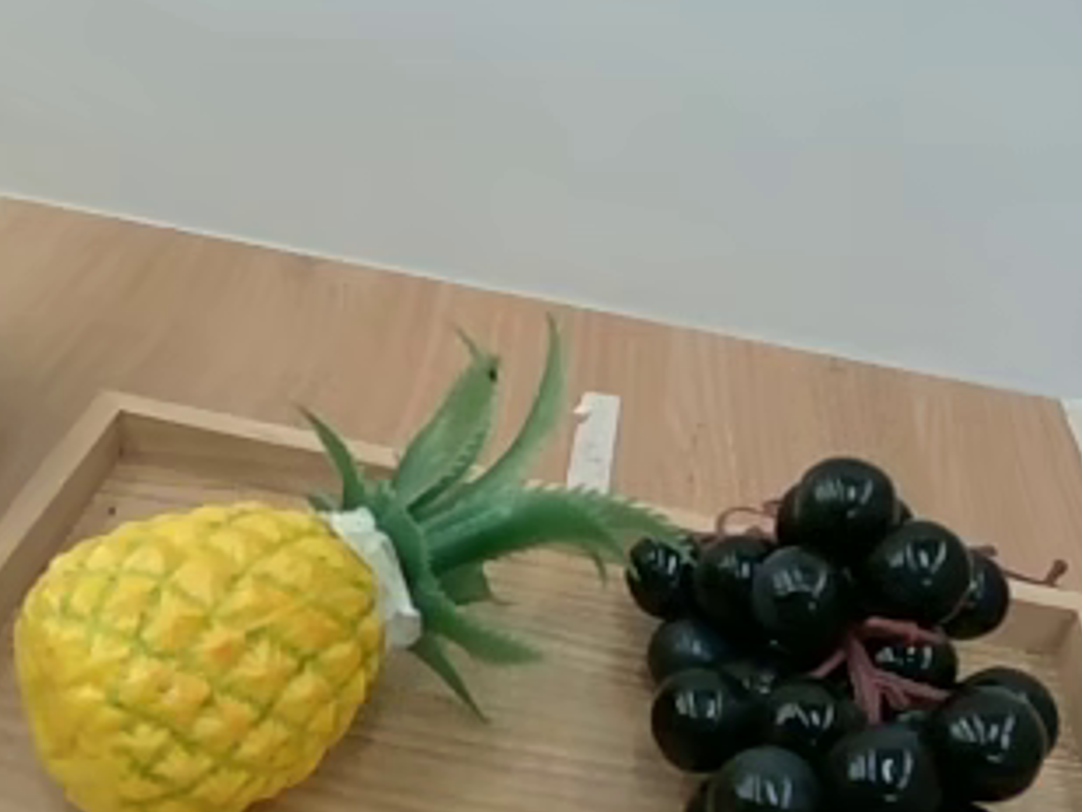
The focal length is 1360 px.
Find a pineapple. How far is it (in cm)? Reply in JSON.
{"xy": [201, 649], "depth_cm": 22.8}
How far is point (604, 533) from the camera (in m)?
0.282
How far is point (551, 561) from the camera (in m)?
0.347
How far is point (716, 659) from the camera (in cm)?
29.6
